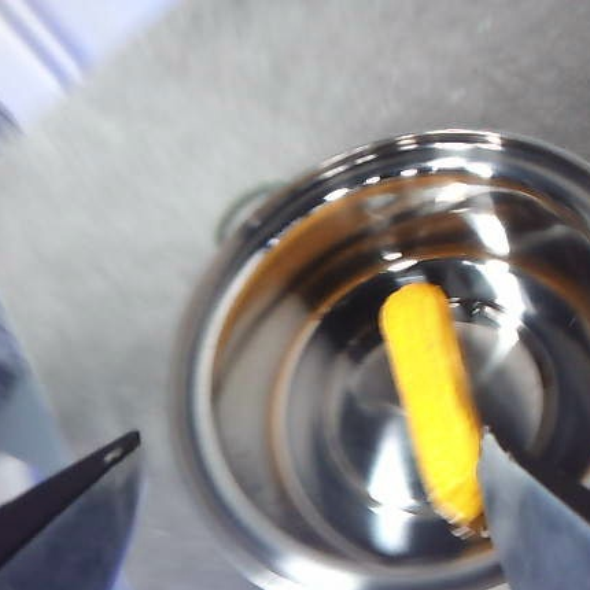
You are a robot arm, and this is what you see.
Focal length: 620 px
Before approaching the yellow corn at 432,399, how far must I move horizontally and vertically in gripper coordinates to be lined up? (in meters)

0.064 m to the right / 0.081 m down

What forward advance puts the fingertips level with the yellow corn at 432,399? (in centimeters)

17.5 cm

